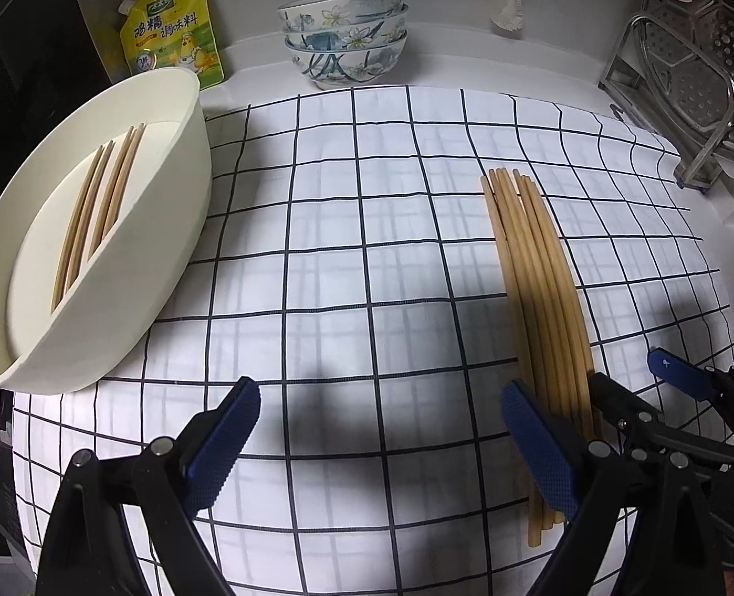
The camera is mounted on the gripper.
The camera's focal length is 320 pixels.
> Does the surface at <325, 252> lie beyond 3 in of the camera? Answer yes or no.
Yes
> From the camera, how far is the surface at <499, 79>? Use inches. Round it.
I'd estimate 11 in.
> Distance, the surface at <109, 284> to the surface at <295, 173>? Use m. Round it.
About 0.15 m apart.
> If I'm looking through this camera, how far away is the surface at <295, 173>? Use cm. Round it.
Approximately 22 cm.
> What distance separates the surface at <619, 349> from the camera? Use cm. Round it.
Approximately 16 cm.
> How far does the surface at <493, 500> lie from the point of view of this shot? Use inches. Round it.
Its depth is about 5 in.
